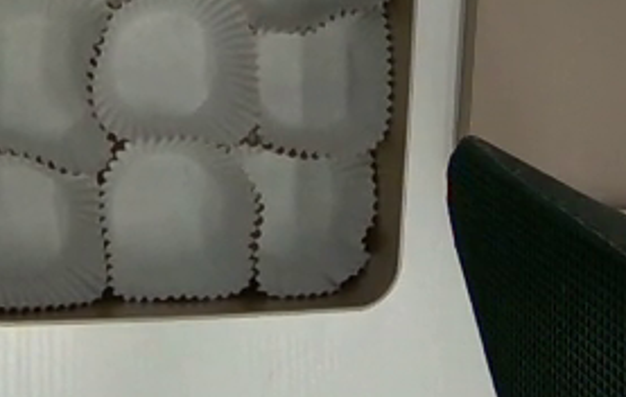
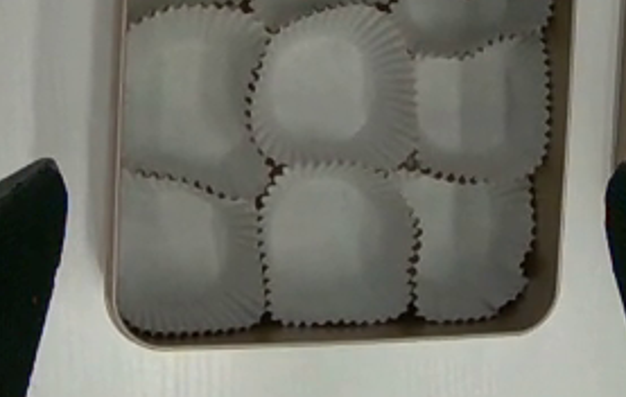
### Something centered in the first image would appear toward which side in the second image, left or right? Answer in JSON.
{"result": "right"}

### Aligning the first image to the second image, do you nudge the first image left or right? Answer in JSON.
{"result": "right"}

